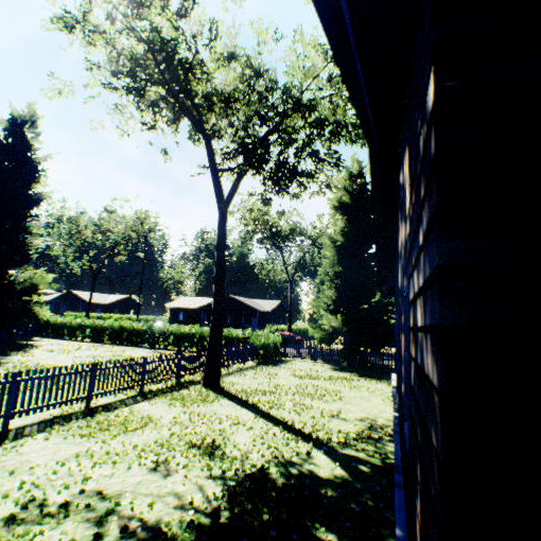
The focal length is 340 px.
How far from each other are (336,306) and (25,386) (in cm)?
2002

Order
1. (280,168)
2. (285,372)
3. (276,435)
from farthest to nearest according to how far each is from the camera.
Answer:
1. (285,372)
2. (280,168)
3. (276,435)

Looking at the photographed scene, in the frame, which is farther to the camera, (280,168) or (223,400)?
(280,168)

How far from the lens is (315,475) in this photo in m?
7.05

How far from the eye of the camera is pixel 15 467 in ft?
22.1

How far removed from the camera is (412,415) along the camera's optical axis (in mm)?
2729

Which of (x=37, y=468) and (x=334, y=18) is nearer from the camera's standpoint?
(x=334, y=18)

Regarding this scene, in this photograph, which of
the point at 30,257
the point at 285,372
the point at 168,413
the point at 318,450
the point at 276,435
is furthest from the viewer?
the point at 30,257

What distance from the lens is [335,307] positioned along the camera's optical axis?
25.7 metres

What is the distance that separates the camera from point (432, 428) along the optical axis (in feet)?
4.70

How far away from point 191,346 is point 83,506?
2476cm

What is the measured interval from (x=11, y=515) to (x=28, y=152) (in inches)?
1234

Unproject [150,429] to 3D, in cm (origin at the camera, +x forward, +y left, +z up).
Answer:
(931, 323, -428)

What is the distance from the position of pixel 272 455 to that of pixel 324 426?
9.37ft

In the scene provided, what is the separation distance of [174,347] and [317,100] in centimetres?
2379

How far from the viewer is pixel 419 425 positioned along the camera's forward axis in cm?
205

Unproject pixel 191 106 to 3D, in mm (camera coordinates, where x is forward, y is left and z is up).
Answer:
(19277, 4495, 9367)

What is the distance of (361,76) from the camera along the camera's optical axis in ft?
9.73

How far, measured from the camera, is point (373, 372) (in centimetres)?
2272

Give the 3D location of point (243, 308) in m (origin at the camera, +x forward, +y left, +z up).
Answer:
(55.69, 4.34, -6.17)

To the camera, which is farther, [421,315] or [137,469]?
[137,469]

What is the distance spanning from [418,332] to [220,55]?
58.3 feet

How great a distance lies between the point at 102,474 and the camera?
6.62 meters
